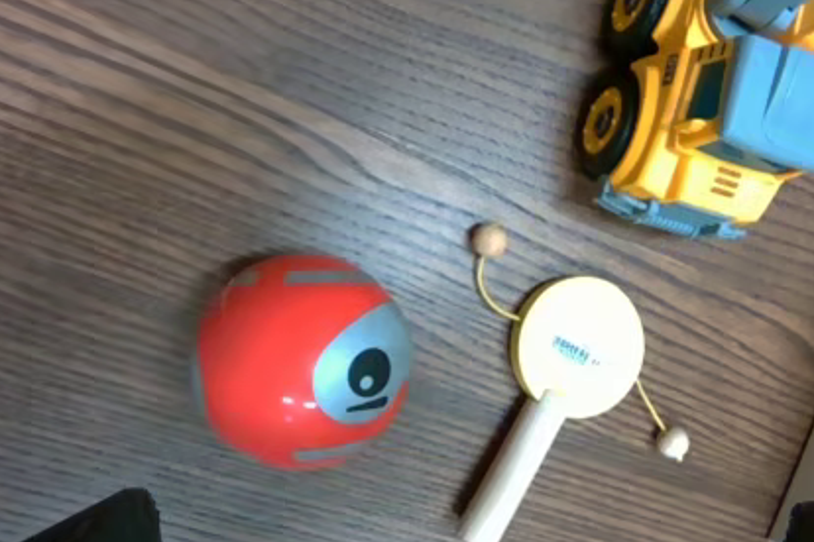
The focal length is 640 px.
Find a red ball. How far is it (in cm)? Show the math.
Pixel: (303, 344)
Endpoints: (197, 362), (409, 362)
Size in pixels = 409 - 197 = 212 px
Real size ~ 5.3 cm
Depth = focal length * real size / size in pixels = 640 * 5.3 / 212 = 16.0 cm
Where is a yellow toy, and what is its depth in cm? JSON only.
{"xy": [714, 118], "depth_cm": 17.6}
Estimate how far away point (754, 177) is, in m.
0.197
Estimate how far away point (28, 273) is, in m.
0.184
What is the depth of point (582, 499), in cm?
24.5
